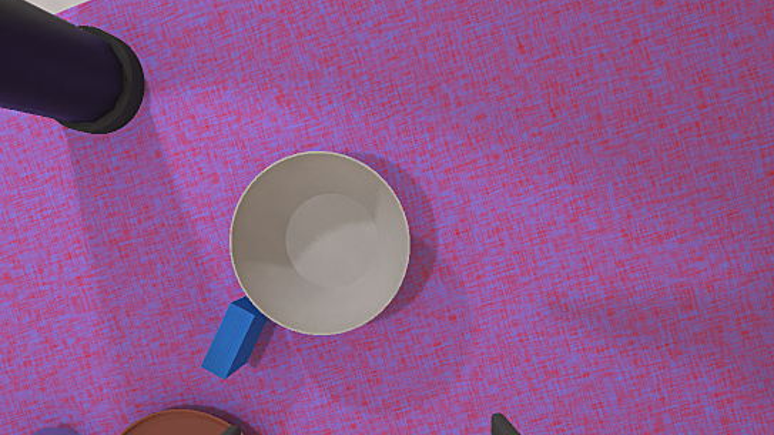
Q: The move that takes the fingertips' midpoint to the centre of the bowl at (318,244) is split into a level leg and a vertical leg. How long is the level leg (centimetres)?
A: 8.6cm
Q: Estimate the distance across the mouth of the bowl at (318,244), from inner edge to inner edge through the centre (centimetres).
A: 13.9cm
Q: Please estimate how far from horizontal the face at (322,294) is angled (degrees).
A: 48°
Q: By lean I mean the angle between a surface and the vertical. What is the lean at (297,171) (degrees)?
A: 34°
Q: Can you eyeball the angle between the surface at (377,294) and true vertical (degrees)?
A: 34°
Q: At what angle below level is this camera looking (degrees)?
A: 83°
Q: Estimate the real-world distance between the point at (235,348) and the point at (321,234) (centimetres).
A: 11.6cm
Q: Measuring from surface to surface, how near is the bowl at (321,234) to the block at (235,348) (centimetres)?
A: 1.1cm
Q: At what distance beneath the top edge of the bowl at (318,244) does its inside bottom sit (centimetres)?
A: 4.2cm
